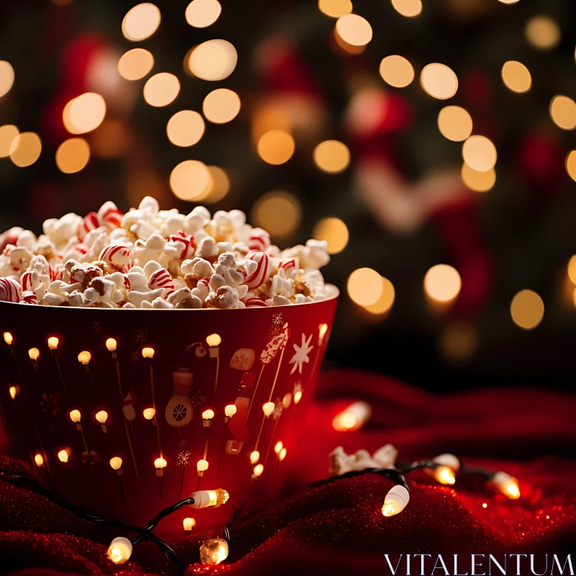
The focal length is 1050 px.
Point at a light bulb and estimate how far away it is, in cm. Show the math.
Location: (209, 498)
Endpoints: (189, 505), (229, 495)
Size in the image = √((229 - 189)² + (505 - 495)²) = 41 px
Real size ≈ 2.2 cm
Depth = focal length × real size / size in the image = 1050 × 2.2 / 41 = 56.3 cm
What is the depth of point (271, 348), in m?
0.57
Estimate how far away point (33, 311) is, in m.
0.55
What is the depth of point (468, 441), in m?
0.73
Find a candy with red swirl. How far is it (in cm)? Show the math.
Location: (259, 270)
Endpoints: (253, 289), (263, 252)
Size in the image = √((263 - 253)² + (289 - 252)²) = 38 px
Real size ≈ 2.1 cm
Depth = focal length × real size / size in the image = 1050 × 2.1 / 38 = 58.0 cm
